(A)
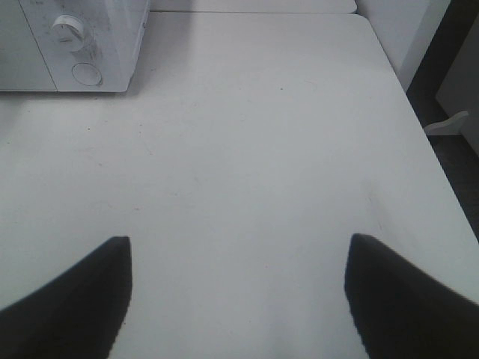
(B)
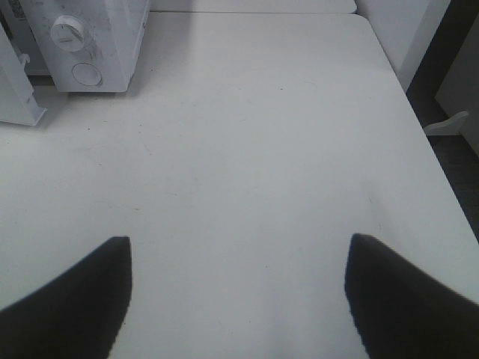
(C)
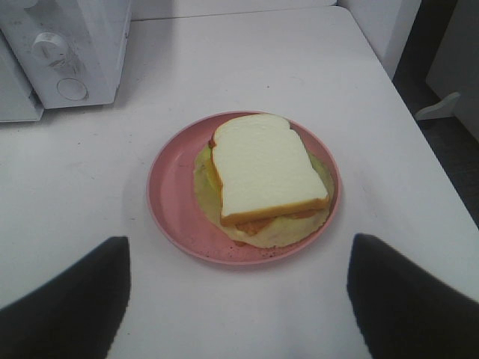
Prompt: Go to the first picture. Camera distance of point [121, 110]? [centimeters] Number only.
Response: 51.1

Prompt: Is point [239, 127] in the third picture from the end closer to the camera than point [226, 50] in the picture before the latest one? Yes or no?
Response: yes

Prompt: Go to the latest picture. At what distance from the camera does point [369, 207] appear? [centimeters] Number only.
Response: 41.7

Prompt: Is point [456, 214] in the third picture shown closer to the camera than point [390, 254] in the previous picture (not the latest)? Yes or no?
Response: no

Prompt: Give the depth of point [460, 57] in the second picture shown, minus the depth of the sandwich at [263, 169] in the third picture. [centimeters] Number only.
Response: 99.9

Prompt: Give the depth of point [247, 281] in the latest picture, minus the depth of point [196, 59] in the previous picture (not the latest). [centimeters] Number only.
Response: -22.7

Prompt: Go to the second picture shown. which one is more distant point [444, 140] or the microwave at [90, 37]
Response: point [444, 140]

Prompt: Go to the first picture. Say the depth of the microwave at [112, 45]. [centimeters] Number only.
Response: 45.4

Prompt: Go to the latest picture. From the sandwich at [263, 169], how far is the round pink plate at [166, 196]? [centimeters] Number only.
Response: 11.7

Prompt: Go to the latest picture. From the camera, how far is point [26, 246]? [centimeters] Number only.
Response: 39.7

